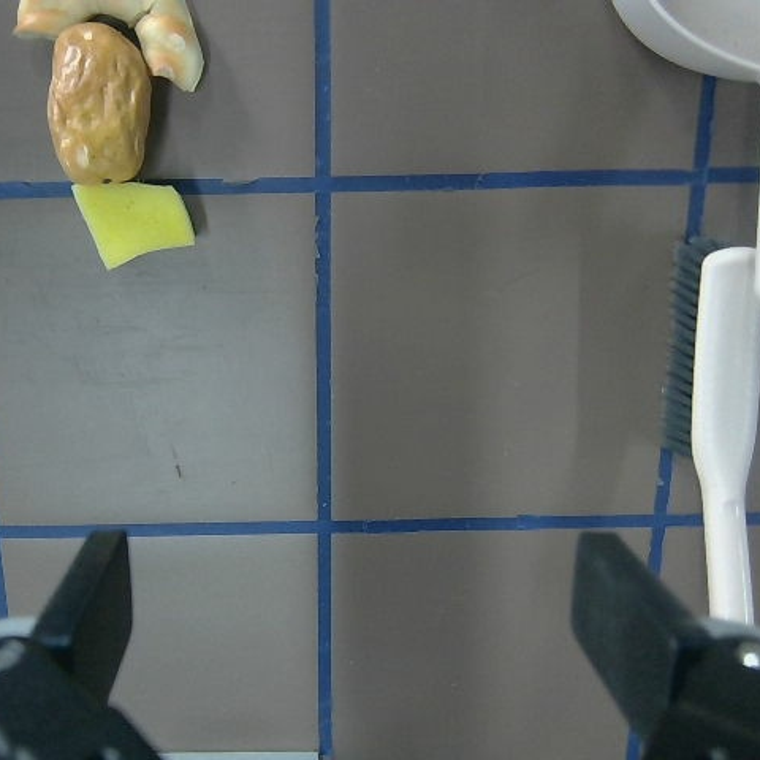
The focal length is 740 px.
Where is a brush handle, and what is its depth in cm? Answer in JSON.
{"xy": [732, 315], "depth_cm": 43.0}
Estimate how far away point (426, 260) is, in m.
0.481
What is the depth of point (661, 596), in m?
0.115
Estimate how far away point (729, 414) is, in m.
0.443
